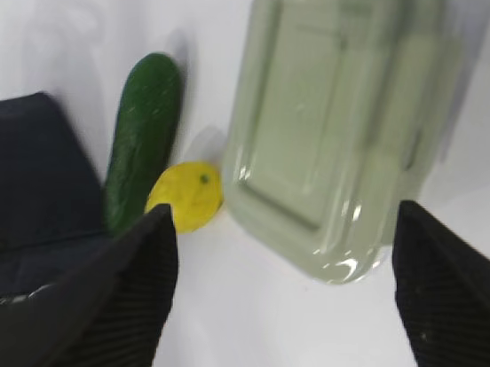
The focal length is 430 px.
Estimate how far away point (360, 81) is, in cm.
17.3
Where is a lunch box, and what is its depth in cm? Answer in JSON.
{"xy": [333, 107], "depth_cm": 18.4}
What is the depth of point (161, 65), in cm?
34.2
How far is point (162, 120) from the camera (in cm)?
34.7
